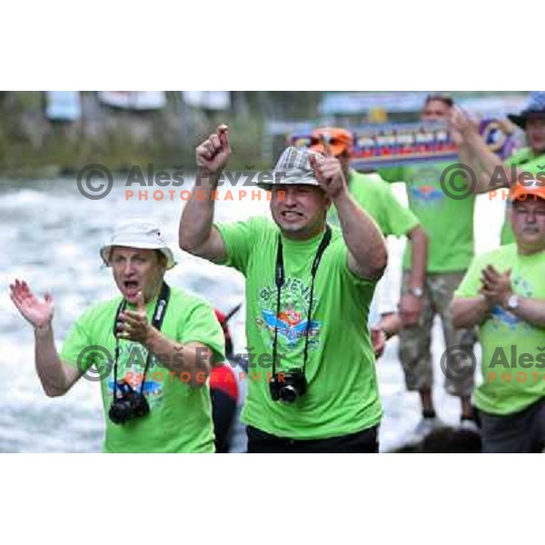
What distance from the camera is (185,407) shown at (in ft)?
27.2

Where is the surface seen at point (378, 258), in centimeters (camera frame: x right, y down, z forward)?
(32, -4, 774)

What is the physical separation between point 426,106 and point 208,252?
4796 mm

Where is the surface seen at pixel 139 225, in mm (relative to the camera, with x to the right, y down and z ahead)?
(-437, -154, 8375)

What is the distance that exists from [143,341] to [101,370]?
0.84m

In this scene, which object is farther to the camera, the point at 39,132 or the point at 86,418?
the point at 39,132

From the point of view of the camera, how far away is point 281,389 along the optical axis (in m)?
8.13

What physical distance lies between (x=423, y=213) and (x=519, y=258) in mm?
3225

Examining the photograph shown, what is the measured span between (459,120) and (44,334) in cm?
393

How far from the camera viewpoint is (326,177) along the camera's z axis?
24.4 ft

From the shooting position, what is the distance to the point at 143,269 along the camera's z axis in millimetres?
8305

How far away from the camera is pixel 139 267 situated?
830cm

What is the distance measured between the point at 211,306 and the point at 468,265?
463 cm

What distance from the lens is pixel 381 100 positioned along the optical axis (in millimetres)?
14719

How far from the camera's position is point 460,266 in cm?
1291

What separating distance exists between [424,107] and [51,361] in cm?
530

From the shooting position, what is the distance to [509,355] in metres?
9.66

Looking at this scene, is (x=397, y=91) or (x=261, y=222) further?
(x=397, y=91)

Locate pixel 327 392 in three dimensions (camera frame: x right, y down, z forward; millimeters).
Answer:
(178, 390, 8258)

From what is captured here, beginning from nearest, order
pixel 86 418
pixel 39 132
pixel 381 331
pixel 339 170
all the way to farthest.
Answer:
pixel 339 170 < pixel 381 331 < pixel 86 418 < pixel 39 132

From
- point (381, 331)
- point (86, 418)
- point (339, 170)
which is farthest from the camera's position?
point (86, 418)

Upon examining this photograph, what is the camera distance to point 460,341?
12828 millimetres

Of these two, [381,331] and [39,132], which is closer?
[381,331]
